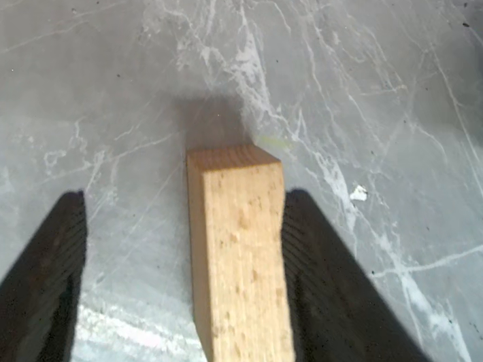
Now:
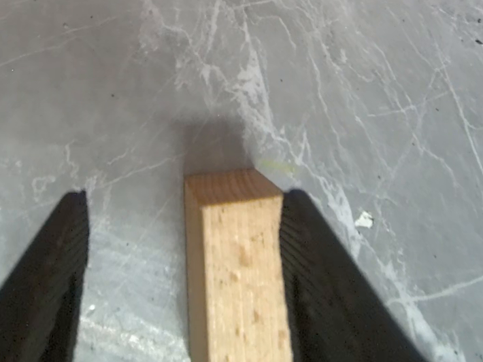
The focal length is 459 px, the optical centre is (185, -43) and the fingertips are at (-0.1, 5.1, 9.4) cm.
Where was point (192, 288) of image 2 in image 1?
[195, 254]
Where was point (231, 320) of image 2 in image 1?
[231, 278]
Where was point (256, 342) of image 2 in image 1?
[255, 299]
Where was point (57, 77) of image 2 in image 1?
[66, 59]
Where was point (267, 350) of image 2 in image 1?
[265, 306]
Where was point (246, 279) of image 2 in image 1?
[245, 240]
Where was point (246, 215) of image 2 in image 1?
[244, 180]
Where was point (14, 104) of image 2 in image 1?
[27, 84]
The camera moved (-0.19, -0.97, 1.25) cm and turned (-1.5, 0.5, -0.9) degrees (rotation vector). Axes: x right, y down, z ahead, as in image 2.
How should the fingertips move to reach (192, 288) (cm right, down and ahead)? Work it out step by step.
Same point in image 1: (195, 254)
Lens distortion: small
Without the rotation = (195, 254) rotated by (1.5, -0.5, 0.9) degrees = (186, 237)
Disparity in y = 237 - 288 = -51 px
Pixels from centre = 237 - (-43) = 280 px
Depth = (focal length * move down - pixels from centre * move ahead) / disparity = (459 * (-0.97) - 280 * 1.25) / (-51) = (-445.23 - 350) / (-51) = -795.23 / (-51) = 15.6 cm
Right of the camera: about 0.3 cm
Down from the camera: about 10.6 cm
From the fingertips = (right, down, depth) - fingertips = (0.3, 10.6, 15.6) - (-0.1, 5.1, 9.4) = (0.4, 5.5, 6.2) cm
Between the fingers? no
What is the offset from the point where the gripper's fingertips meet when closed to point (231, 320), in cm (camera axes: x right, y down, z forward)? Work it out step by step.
Same point in image 1: (231, 278)
Lens distortion: small
Without the rotation = (231, 278) rotated by (1.5, -0.5, 0.9) degrees = (221, 261)
Disparity in y = 261 - 320 = -59 px
Pixels from centre = 261 - (-43) = 304 px
Depth = (focal length * move down - pixels from centre * move ahead) / disparity = (459 * (-0.97) - 304 * 1.25) / (-59) = (-445.23 - 380) / (-59) = -825.23 / (-59) = 14.0 cm
Right of the camera: about 1.4 cm
Down from the camera: about 10.4 cm
From the fingertips = (right, down, depth) - fingertips = (1.4, 10.4, 14.0) - (-0.1, 5.1, 9.4) = (1.5, 5.3, 4.6) cm
Between the fingers? no
